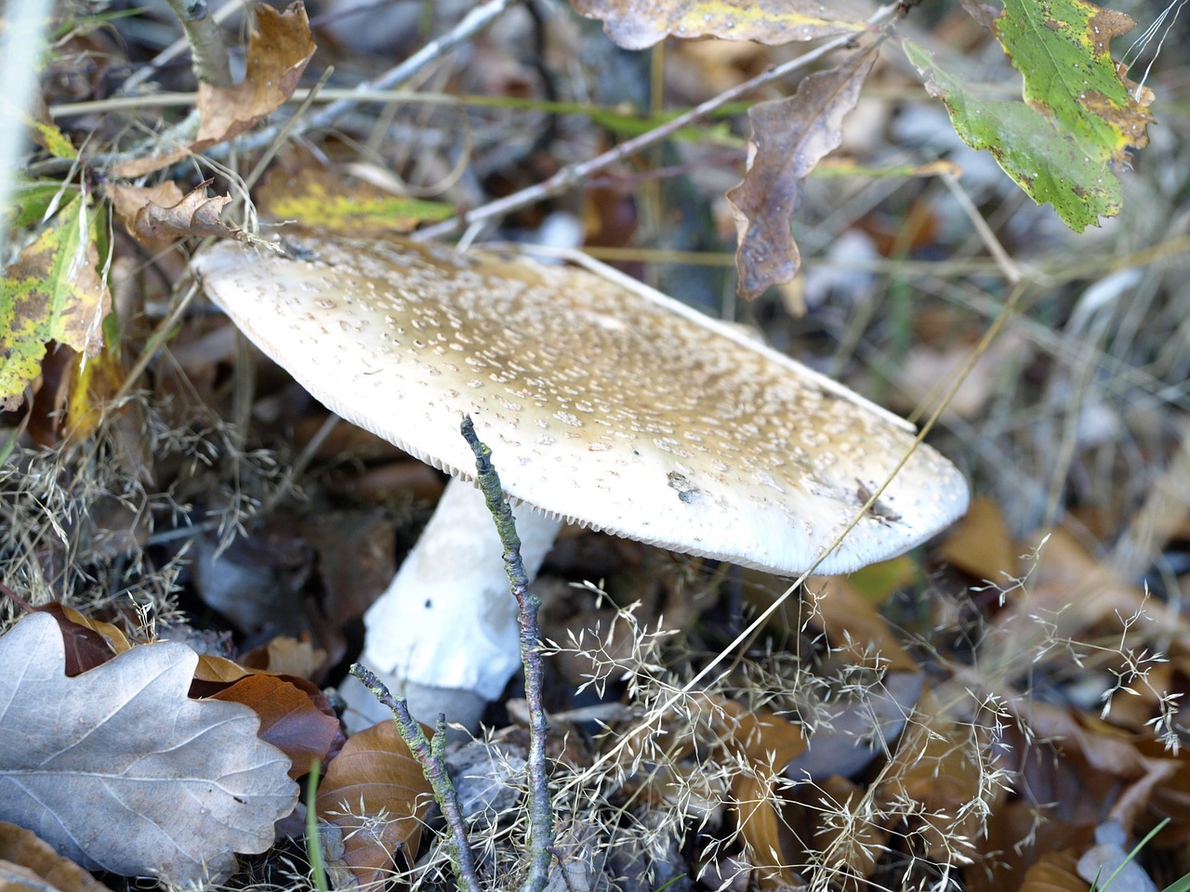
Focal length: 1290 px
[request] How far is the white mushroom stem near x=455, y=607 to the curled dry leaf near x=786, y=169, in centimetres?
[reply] 10.6 cm
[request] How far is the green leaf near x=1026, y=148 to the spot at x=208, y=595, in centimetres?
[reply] 18.4 cm
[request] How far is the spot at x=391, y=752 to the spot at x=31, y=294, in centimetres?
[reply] 10.1 cm
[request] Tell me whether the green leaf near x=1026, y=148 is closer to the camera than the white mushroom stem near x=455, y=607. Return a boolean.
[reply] true
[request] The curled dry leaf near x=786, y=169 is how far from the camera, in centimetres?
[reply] 23.6 cm
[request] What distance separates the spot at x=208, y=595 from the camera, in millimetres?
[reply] 274 mm
